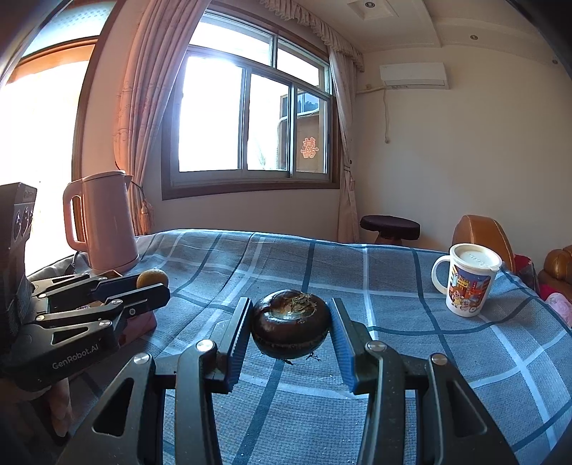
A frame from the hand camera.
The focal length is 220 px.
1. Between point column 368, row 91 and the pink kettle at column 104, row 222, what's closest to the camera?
The pink kettle at column 104, row 222
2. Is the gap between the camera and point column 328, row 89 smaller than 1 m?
No
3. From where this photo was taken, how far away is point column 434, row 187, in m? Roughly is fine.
1.84 m
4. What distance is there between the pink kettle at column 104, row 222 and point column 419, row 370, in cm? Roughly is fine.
55 cm
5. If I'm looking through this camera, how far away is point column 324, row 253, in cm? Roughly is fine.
41 cm
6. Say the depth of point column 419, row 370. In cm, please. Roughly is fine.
6 cm
